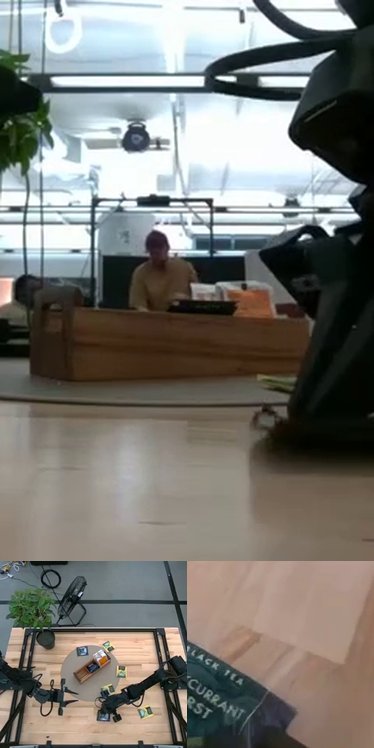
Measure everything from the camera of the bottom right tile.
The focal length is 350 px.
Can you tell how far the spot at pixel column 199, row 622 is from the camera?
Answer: The camera is 120 millimeters from the spot at pixel column 199, row 622.
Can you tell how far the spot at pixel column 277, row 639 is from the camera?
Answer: The camera is 122 millimeters from the spot at pixel column 277, row 639.
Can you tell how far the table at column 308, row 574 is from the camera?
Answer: The camera is 137 millimeters from the table at column 308, row 574.
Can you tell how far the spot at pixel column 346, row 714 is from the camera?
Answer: The camera is 114 millimeters from the spot at pixel column 346, row 714.
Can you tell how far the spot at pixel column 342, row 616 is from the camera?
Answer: The camera is 131 millimeters from the spot at pixel column 342, row 616.
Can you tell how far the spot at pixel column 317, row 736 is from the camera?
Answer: The camera is 109 millimeters from the spot at pixel column 317, row 736.
